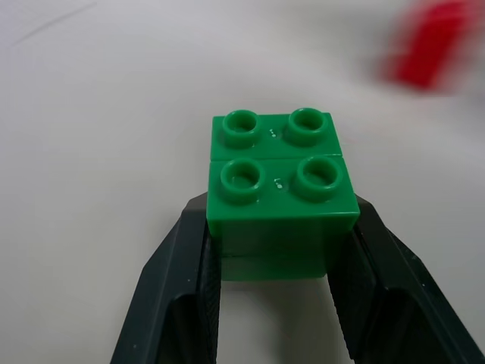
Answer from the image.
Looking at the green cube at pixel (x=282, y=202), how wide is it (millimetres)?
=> Looks like 34 millimeters.
